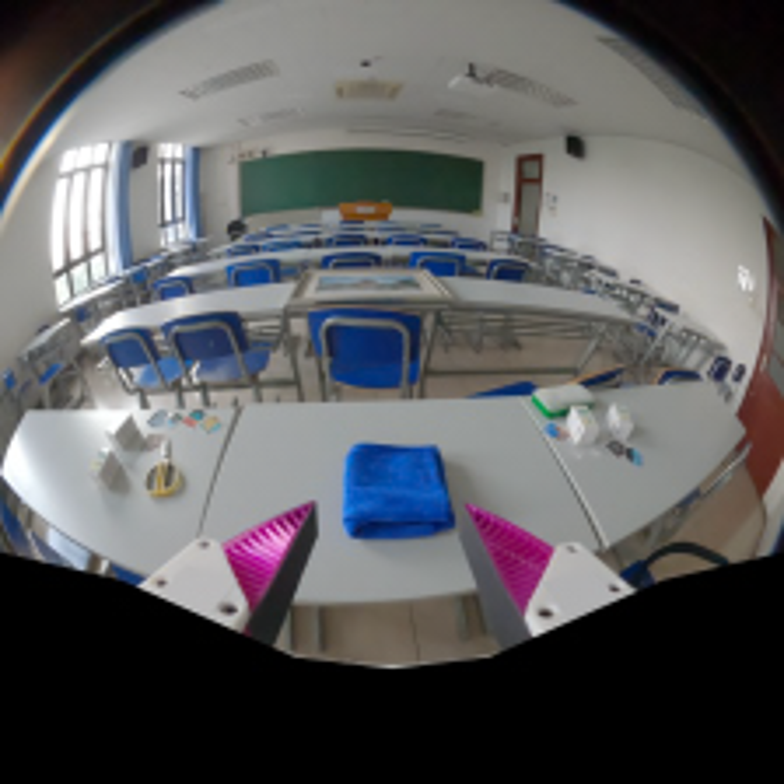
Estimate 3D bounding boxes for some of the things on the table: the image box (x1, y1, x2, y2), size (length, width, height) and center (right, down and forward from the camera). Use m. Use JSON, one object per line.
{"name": "blue folded towel", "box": [343, 444, 455, 539], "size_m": [0.147, 0.143, 0.046], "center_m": [0.005, 0.140, 0.427]}

